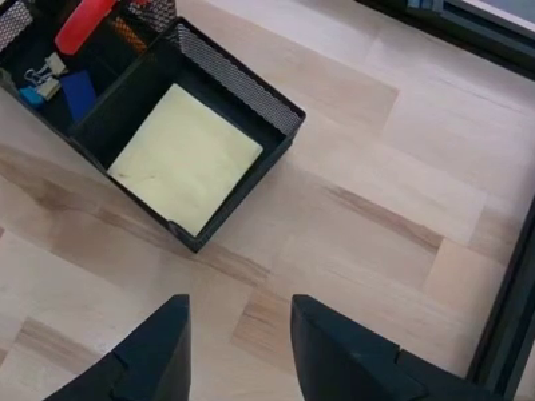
* **the organizer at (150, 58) fingertip range:** 22.3 cm
